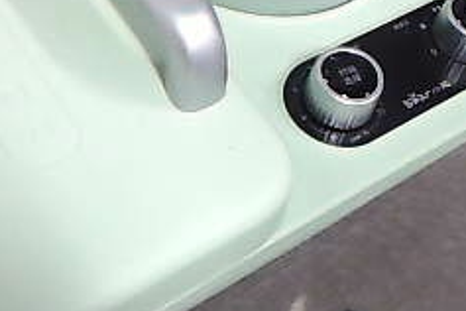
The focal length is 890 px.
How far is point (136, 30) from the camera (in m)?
0.355
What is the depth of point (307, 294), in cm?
41.7
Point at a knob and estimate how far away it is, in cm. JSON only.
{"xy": [343, 79], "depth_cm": 39.4}
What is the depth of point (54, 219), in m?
0.310
